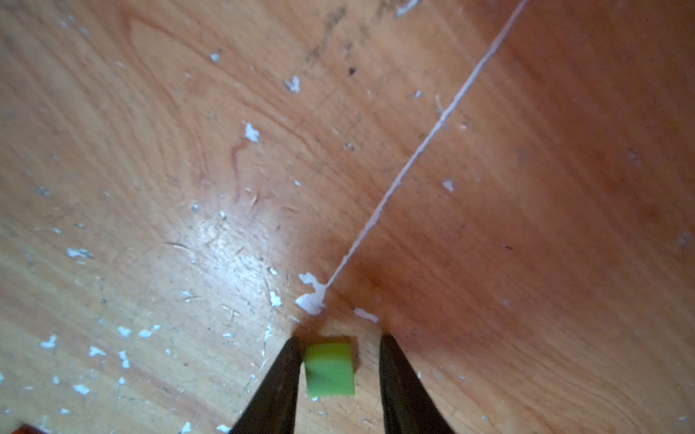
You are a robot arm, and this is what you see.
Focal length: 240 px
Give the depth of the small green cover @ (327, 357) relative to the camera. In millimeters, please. 92 millimeters or so.
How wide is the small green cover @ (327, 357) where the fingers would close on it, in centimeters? That'd be about 1.8 centimeters.
